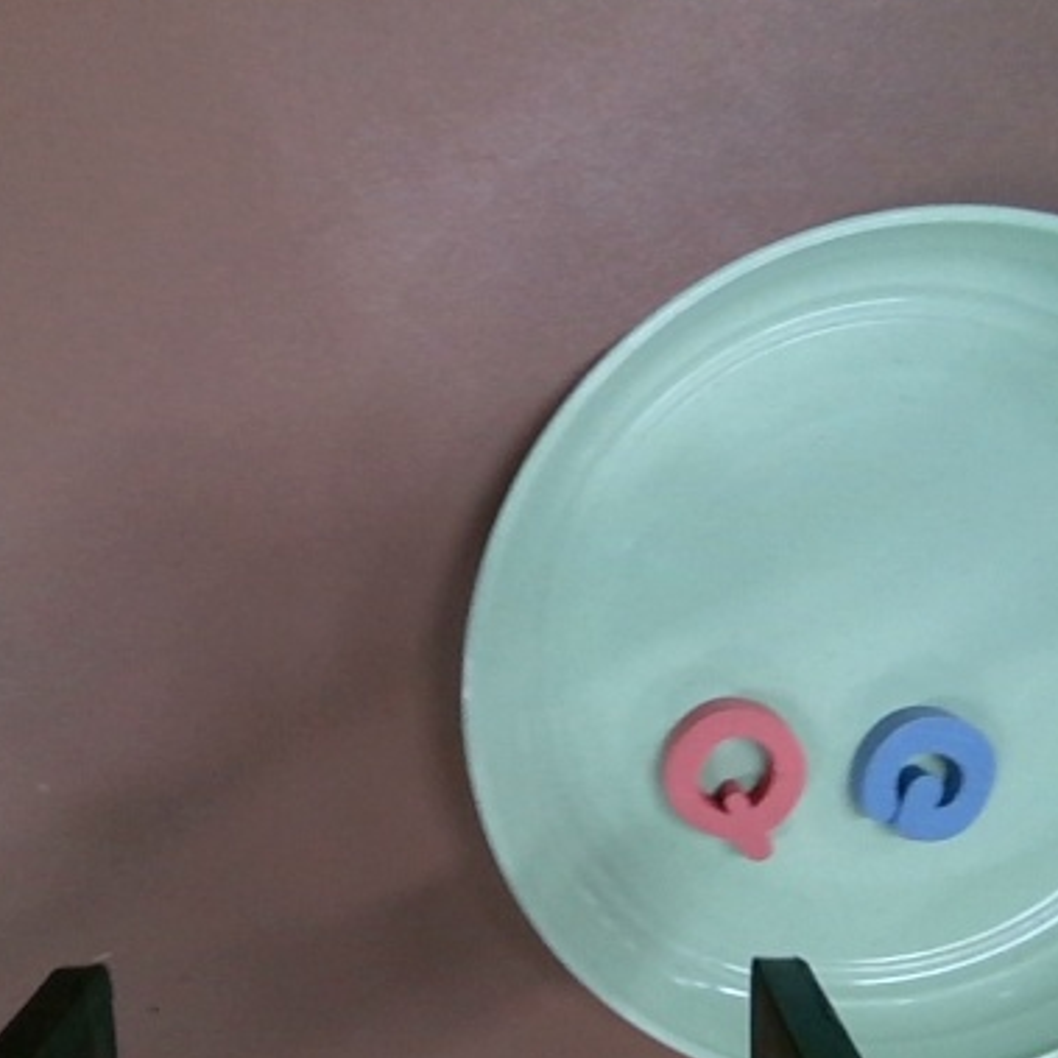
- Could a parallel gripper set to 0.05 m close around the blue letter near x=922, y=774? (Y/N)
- Y
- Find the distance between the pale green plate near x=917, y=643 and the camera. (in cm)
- Close to 25.3 cm.
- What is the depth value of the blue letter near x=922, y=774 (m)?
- 0.253 m or so.
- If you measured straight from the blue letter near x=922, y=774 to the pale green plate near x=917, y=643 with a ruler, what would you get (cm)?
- Just about 3.1 cm.
